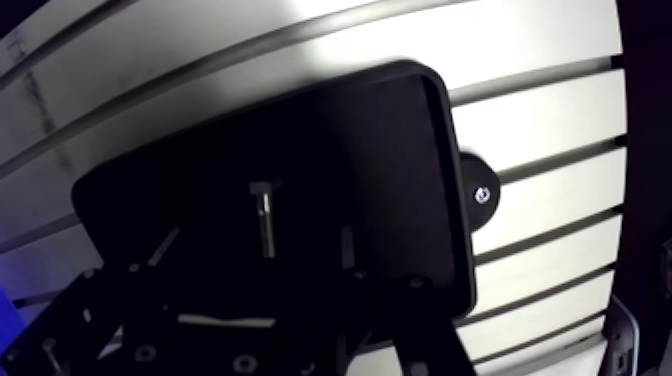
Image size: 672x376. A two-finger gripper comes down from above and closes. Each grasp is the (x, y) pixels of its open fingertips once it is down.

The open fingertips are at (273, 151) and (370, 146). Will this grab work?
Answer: No

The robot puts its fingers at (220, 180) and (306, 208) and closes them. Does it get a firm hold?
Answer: Yes

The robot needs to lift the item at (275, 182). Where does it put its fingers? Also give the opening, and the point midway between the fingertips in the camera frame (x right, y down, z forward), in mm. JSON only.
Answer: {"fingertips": [[242, 203], [291, 207]], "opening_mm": 24, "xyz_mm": [-32, 3, 187]}

